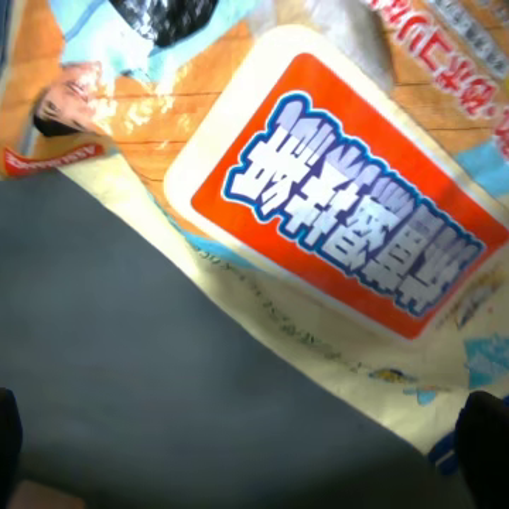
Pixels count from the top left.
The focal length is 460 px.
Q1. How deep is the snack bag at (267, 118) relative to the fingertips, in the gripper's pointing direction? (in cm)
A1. Roughly 3.2 cm

